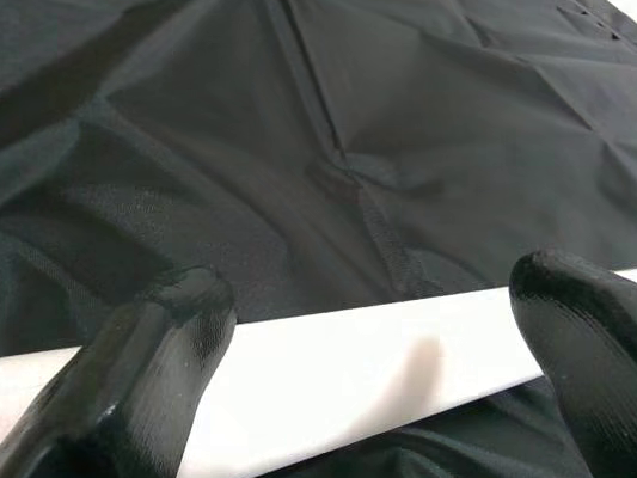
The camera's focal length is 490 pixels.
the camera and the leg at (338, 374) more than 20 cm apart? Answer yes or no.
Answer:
No.
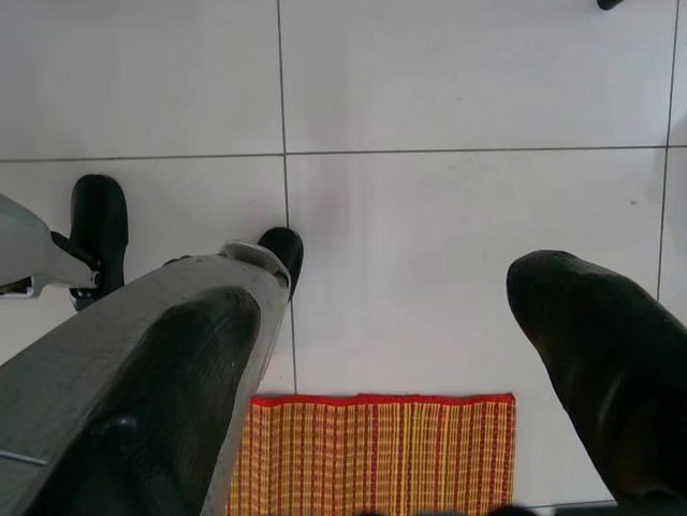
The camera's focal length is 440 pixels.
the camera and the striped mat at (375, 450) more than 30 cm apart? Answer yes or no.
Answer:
Yes.
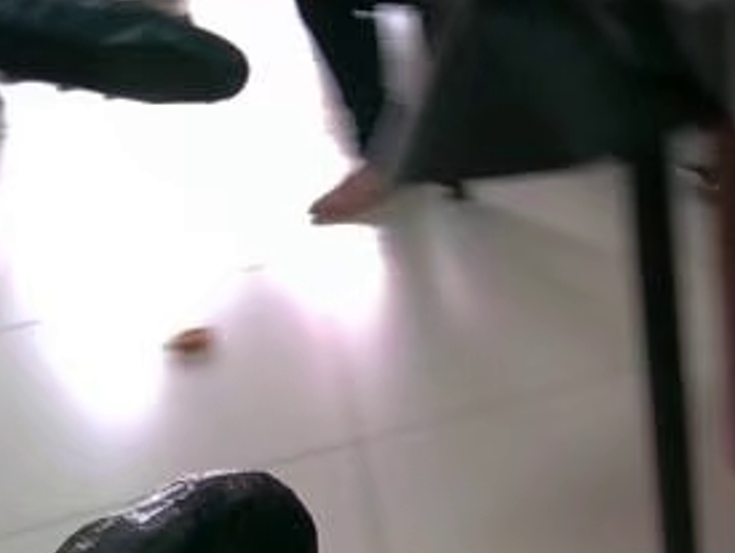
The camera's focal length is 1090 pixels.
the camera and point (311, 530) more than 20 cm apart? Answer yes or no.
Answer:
No.
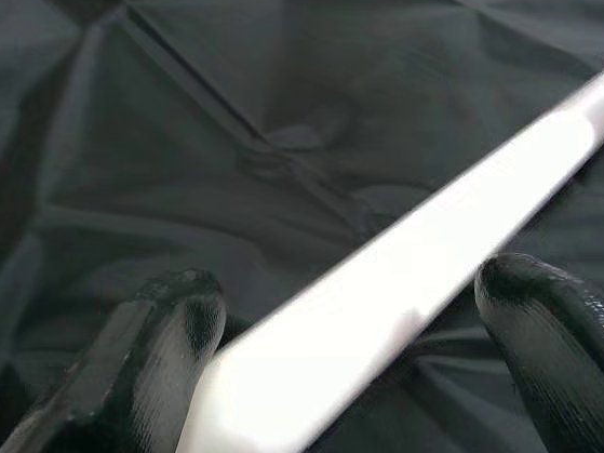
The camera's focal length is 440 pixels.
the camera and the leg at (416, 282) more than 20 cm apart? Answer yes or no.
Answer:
No.
